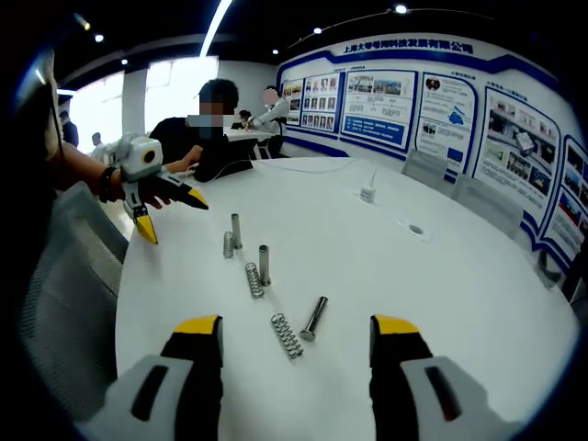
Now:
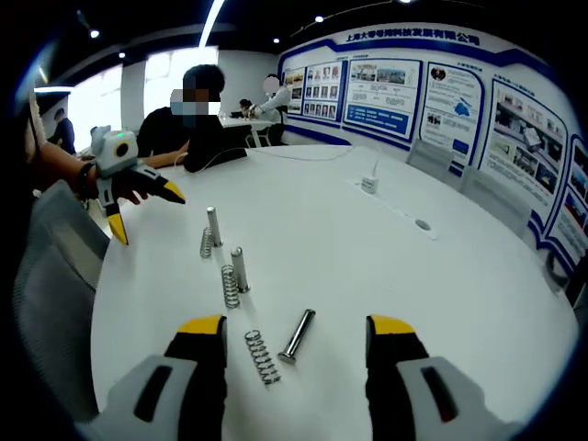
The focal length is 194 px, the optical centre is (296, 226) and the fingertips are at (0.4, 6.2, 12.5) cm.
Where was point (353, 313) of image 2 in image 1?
[359, 310]
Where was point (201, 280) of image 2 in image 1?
[225, 278]
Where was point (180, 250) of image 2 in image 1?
[203, 251]
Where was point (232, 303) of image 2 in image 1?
[258, 294]
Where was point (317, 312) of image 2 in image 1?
[329, 299]
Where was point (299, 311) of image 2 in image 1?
[314, 298]
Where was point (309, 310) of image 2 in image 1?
[323, 297]
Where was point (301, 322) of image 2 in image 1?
[317, 306]
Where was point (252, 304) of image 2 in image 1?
[274, 294]
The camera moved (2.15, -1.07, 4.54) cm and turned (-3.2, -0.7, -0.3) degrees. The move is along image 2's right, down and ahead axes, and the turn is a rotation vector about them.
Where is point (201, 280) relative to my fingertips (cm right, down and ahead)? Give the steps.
Match in image 1: (225, 278)
Lens distortion: too large to triangulate
Estimated depth ~ 20.6 cm
Right of the camera ~ -11.4 cm
Down from the camera ~ 6.5 cm
Offset = (right, down, depth) - fingertips = (-11.4, 6.5, 20.6) - (0.4, 6.2, 12.5) = (-11.8, 0.3, 8.1) cm
Between the fingers? no
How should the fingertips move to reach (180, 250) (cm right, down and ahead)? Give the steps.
Match in image 1: (203, 251)
Lens distortion: too large to triangulate
Estimated depth ~ 24.2 cm
Right of the camera ~ -16.7 cm
Down from the camera ~ 3.4 cm
Offset = (right, down, depth) - fingertips = (-16.7, 3.4, 24.2) - (0.4, 6.2, 12.5) = (-17.1, -2.8, 11.7) cm
Between the fingers? no
